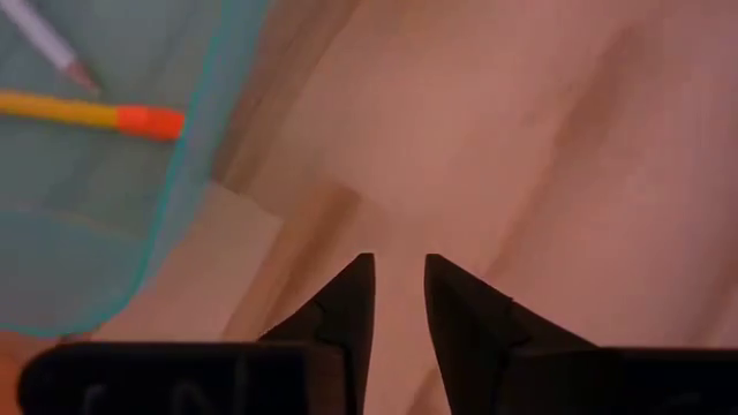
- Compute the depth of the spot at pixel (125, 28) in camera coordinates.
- 13.9 cm
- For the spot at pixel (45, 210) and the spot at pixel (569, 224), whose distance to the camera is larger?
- the spot at pixel (569, 224)
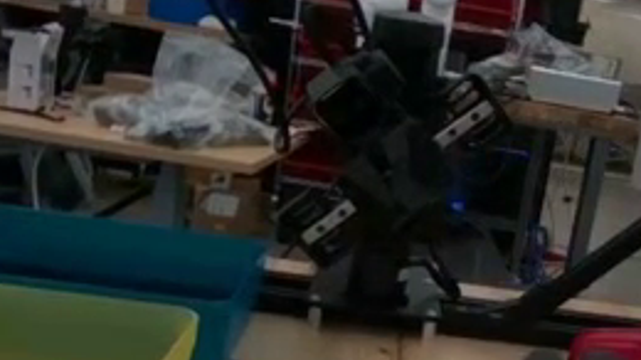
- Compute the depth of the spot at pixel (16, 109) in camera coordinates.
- 238.1 cm
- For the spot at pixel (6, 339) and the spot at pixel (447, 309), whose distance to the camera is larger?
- the spot at pixel (447, 309)
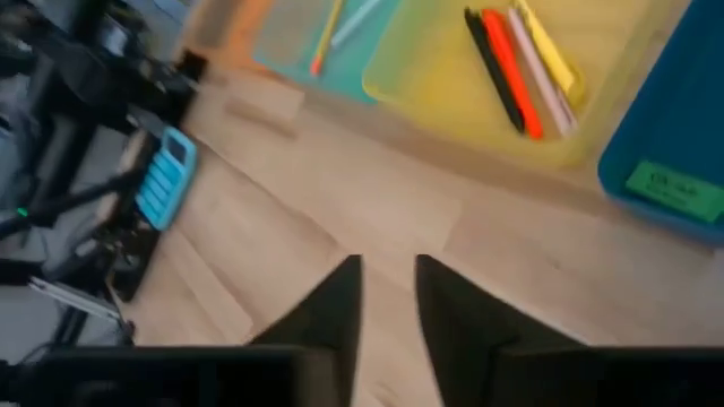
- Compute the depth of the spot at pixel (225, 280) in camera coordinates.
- 48.3 cm
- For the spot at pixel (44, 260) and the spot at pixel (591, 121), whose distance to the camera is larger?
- the spot at pixel (44, 260)
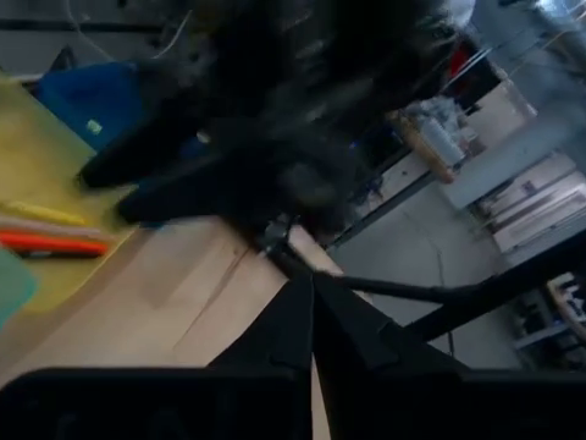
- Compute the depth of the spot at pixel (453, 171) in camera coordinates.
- 263.7 cm
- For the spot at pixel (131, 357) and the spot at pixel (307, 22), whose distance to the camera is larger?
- the spot at pixel (131, 357)
